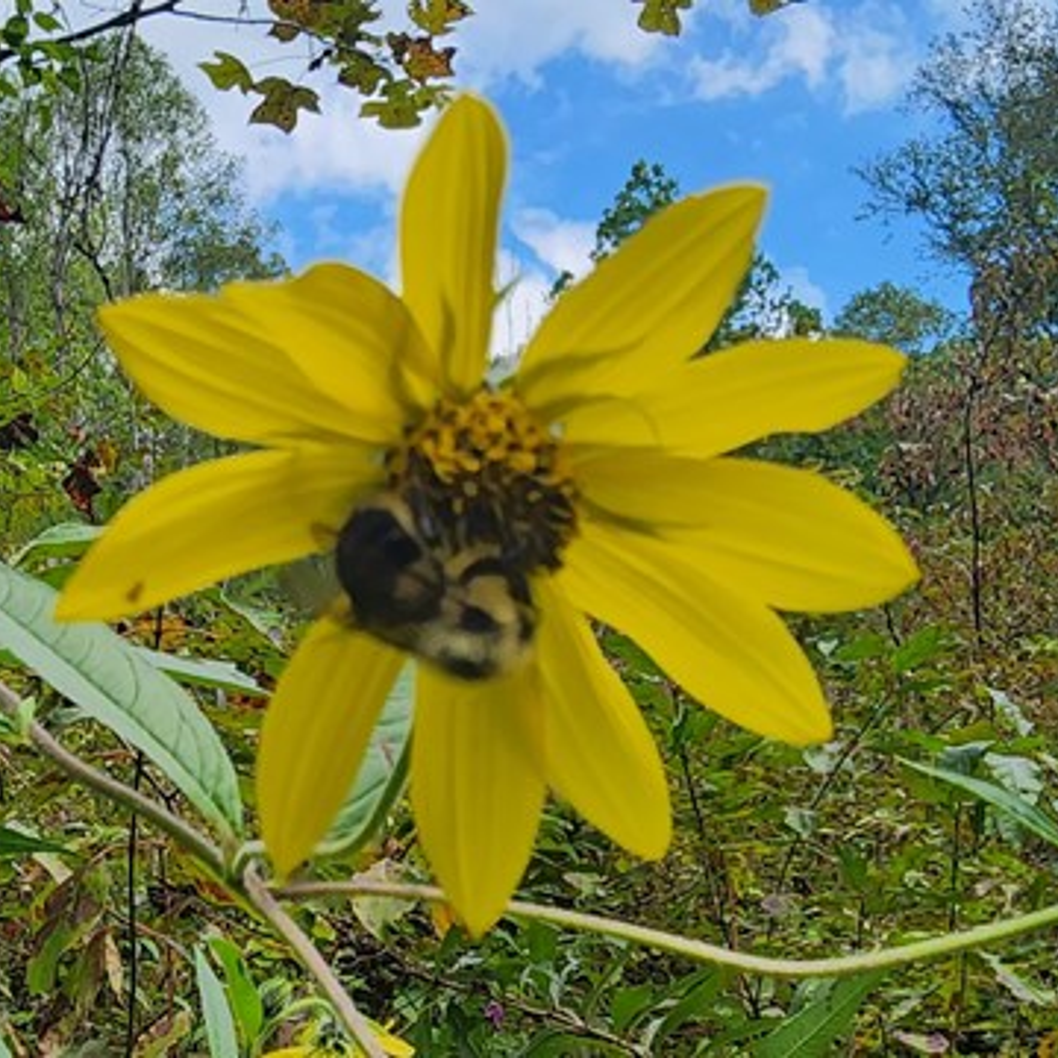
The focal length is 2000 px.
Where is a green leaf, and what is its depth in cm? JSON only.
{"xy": [74, 659], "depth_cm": 16.5}
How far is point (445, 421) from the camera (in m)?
0.15
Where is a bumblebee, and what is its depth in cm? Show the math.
Pixel: (436, 586)
Endpoints: (345, 521), (530, 653)
Size in pixels = √((530 - 345)² + (653 - 521)²) = 227 px
Real size ≈ 1.6 cm
Distance = focal length × real size / size in pixels = 2000 × 1.6 / 227 = 14.1 cm
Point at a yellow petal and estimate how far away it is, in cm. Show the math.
Pixel: (753, 527)
Endpoints: (571, 465), (915, 580)
Size in pixels = √((915 - 571)² + (580 - 465)²) = 363 px
Real size ≈ 2.6 cm
Distance = focal length × real size / size in pixels = 2000 × 2.6 / 363 = 14.3 cm
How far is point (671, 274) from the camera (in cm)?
14.1
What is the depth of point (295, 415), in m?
0.14
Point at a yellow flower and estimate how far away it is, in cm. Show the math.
Pixel: (501, 515)
Endpoints: (136, 498), (900, 545)
Size in pixels = √((900 - 136)² + (545 - 498)²) = 765 px
Real size ≈ 5.5 cm
Distance = focal length × real size / size in pixels = 2000 × 5.5 / 765 = 14.4 cm
